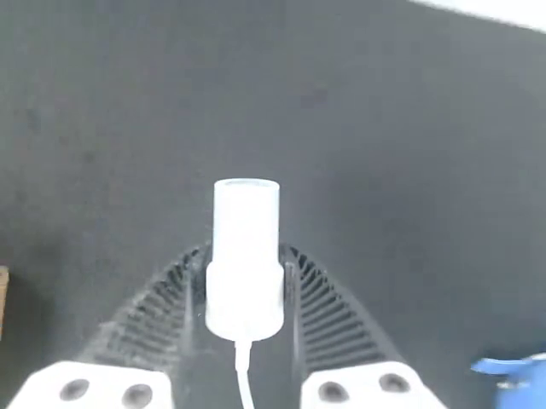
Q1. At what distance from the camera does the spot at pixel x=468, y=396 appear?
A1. 0.284 metres.

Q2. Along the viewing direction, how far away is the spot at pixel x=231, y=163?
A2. 0.282 metres.

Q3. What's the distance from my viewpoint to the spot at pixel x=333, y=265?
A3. 0.284 metres.

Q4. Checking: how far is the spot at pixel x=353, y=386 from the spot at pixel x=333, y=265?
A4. 0.210 metres.

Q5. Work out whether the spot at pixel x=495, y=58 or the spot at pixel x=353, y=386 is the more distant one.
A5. The spot at pixel x=495, y=58.

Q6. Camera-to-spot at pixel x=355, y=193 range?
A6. 0.299 metres.

